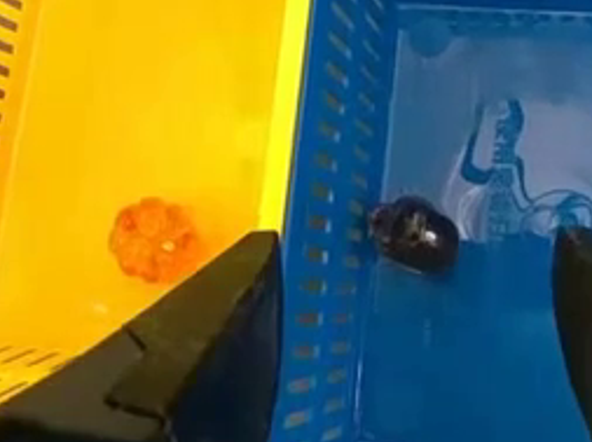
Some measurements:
Prompt: what is distance of the yellow basket to the camera
Use cm.
Response: 23 centimetres

Prompt: How far is the yellow basket @ (66, 80) to the dark trinket @ (415, 235), in cm?
Response: 12 centimetres

Prompt: From the camera, how far is the dark trinket, in cm?
Response: 19 centimetres

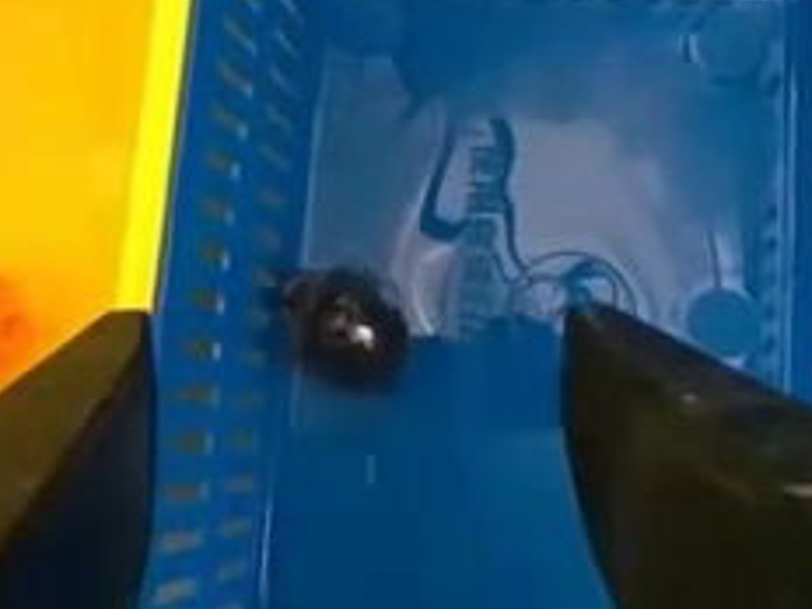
Prompt: what is distance of the dark trinket to the camera
Use cm.
Response: 19 centimetres

